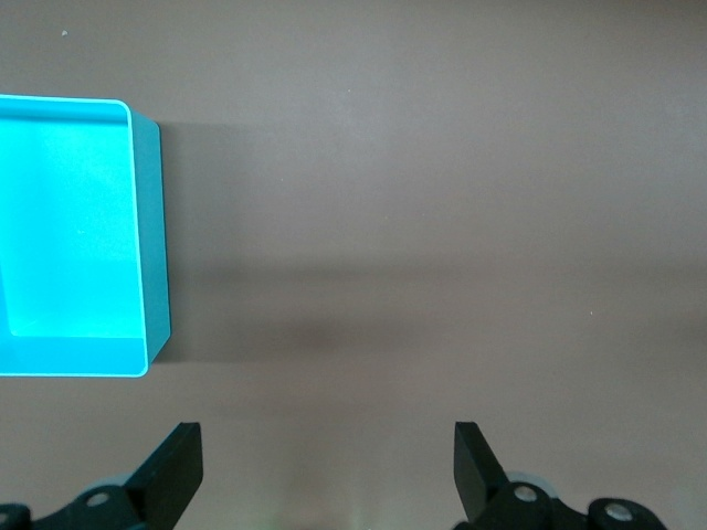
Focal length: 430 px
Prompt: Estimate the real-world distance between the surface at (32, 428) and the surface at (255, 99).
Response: The actual distance between the surface at (32, 428) and the surface at (255, 99) is close to 589 mm.

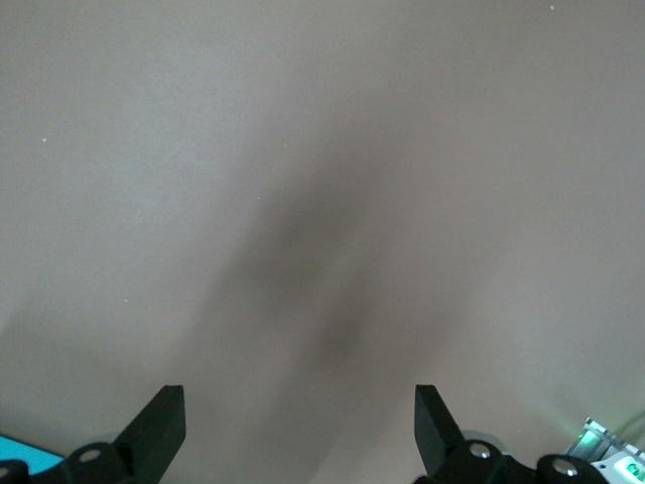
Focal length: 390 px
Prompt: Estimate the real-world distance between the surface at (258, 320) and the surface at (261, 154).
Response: The actual distance between the surface at (258, 320) and the surface at (261, 154) is close to 157 mm.

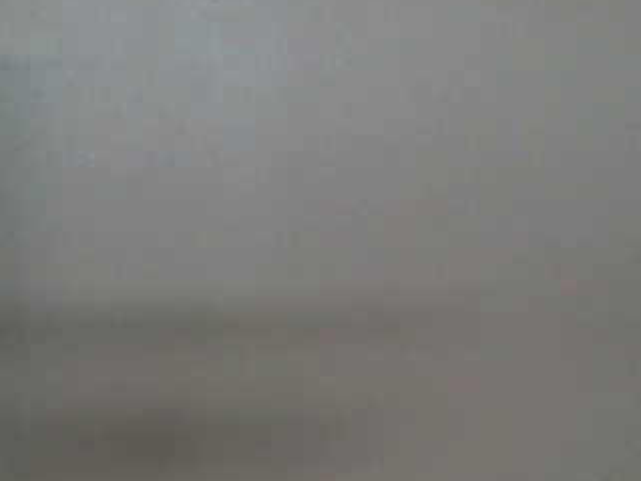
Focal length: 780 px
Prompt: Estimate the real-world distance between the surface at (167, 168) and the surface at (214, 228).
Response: The actual distance between the surface at (167, 168) and the surface at (214, 228) is close to 56 mm.

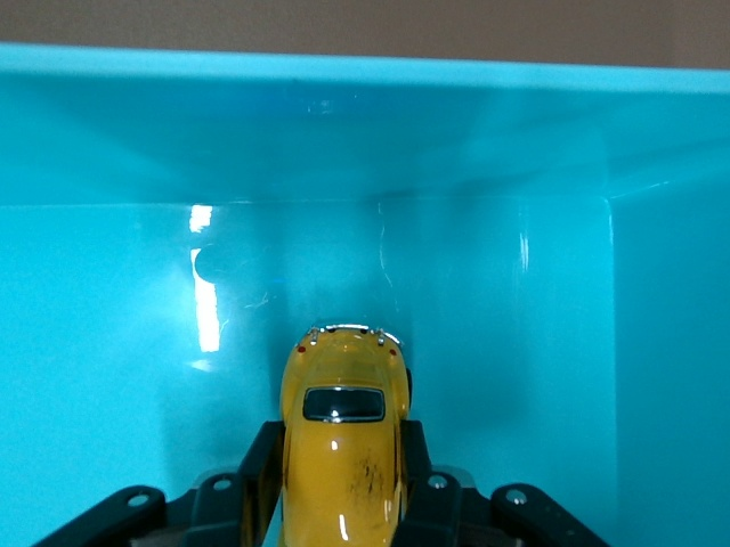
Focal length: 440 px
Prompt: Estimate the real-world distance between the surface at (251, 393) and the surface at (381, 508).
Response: The actual distance between the surface at (251, 393) and the surface at (381, 508) is close to 67 mm.

